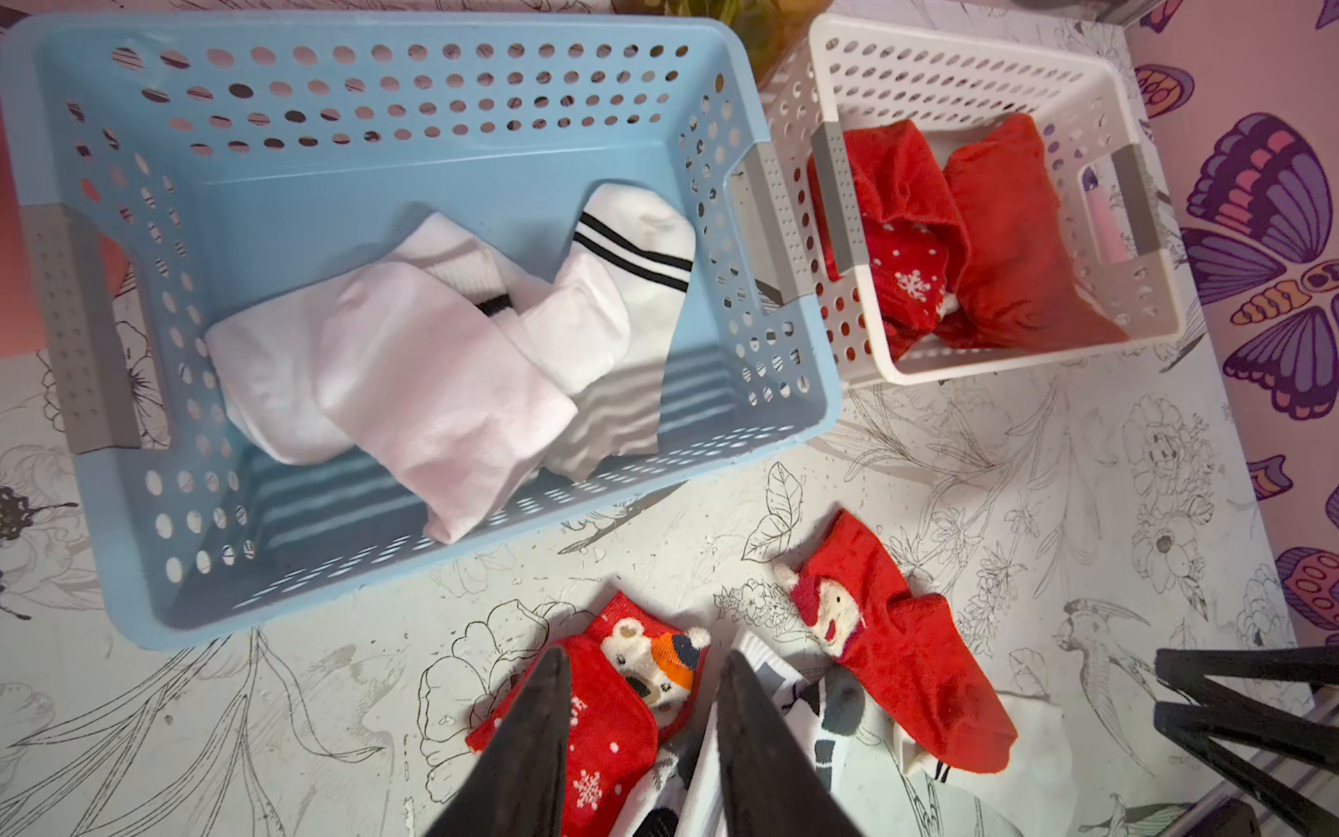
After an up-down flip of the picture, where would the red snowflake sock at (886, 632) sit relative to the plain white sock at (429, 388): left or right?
Right.
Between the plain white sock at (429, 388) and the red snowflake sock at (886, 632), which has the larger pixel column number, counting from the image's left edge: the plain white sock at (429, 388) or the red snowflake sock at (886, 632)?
The red snowflake sock.
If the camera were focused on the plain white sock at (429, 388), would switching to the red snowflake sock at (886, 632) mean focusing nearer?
No.
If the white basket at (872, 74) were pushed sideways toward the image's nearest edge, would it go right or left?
Right.
